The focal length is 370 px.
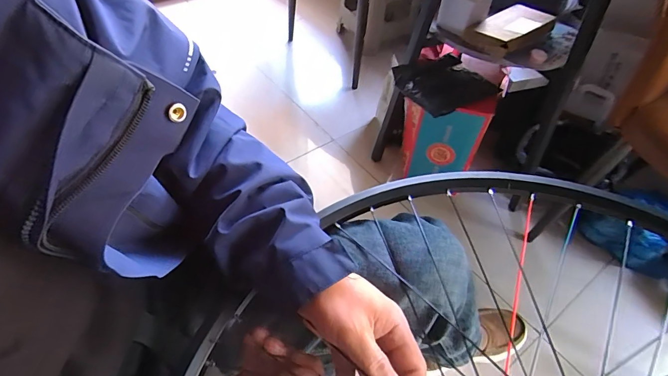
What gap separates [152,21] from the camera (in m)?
0.314

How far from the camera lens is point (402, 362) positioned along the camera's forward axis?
0.311 m

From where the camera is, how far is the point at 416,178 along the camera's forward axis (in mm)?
429

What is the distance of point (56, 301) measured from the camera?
254mm

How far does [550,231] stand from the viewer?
0.947 metres

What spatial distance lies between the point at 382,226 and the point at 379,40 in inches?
53.21

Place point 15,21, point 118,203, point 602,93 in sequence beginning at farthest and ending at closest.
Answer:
point 602,93, point 118,203, point 15,21

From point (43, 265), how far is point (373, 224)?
0.938 feet

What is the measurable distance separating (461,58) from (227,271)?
0.858 metres

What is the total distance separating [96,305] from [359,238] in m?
0.240

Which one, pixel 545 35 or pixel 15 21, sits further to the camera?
pixel 545 35

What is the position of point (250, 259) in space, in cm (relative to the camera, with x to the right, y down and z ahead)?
(-7.3, 6.2, 32.4)

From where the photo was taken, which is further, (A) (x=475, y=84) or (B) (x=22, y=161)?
(A) (x=475, y=84)

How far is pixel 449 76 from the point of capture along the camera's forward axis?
0.925 metres

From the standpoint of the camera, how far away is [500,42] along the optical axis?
753 mm

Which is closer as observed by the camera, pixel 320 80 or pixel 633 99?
pixel 633 99

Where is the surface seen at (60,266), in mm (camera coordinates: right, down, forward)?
(-188, 54, 254)

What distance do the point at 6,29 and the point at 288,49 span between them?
1679mm

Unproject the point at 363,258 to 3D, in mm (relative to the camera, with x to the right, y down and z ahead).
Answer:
(30, 72, 378)

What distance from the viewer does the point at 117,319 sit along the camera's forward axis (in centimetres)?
31.4

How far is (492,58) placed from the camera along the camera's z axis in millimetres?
789

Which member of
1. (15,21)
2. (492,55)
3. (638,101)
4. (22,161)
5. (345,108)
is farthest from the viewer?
(345,108)

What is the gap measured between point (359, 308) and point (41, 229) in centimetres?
21.7
